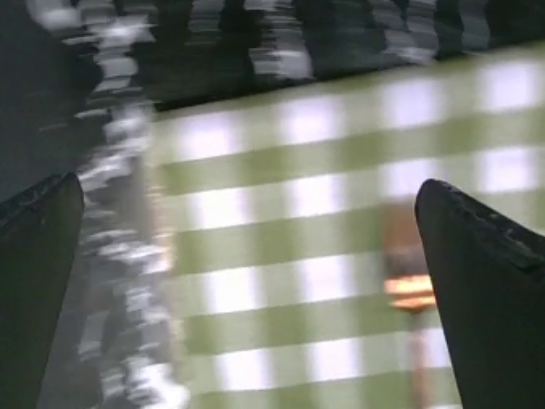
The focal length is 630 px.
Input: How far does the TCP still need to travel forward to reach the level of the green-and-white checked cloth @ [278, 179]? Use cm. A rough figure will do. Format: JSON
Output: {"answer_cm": 10}
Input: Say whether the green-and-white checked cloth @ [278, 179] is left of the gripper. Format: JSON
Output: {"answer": false}
